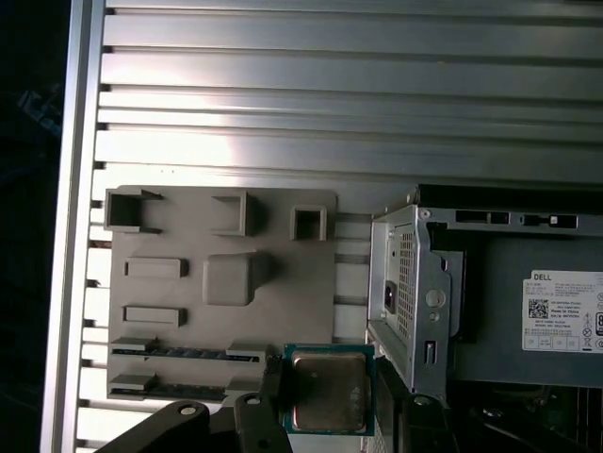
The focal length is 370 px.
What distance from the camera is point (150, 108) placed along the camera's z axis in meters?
0.377

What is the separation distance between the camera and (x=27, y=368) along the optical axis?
1.245m

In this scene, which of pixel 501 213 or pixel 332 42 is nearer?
pixel 501 213

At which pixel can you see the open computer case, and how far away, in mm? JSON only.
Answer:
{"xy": [415, 284], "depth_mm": 188}

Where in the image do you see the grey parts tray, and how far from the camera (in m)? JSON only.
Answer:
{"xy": [221, 284], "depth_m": 0.218}

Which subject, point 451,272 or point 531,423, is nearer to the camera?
point 531,423

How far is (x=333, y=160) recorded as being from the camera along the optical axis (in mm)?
363

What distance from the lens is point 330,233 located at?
356mm

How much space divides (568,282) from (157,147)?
1.166 ft

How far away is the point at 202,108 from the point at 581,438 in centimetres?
46.4

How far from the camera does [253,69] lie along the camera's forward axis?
371 mm

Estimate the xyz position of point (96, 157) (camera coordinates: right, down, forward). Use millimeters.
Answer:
(-207, -78, 378)

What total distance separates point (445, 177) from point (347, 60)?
149 millimetres

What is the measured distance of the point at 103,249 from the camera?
1.226 feet

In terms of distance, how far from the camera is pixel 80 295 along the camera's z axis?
37.4 centimetres

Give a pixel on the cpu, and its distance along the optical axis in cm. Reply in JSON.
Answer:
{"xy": [328, 389], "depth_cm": 15.1}

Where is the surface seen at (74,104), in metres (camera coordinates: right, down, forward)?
(-0.231, -0.133, 0.380)

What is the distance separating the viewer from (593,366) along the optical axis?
0.638 ft

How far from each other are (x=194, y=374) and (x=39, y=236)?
117.7 centimetres
